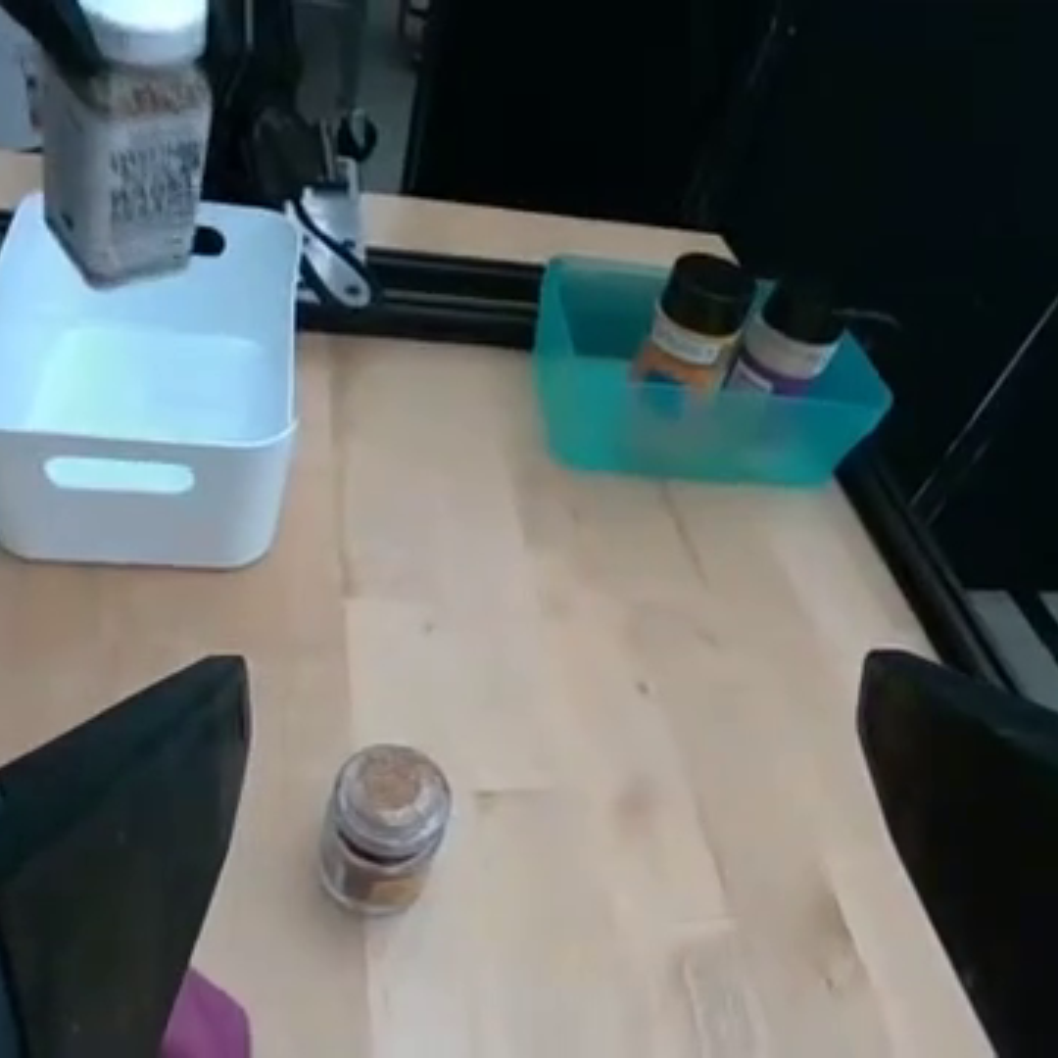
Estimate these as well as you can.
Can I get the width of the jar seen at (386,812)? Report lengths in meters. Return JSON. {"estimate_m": 0.037}
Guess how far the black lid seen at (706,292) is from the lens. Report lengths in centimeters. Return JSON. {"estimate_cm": 48.1}
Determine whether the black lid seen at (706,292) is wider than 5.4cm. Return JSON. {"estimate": false}
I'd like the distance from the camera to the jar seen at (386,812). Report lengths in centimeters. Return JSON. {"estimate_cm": 30.2}
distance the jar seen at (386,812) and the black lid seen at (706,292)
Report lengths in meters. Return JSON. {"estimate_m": 0.314}
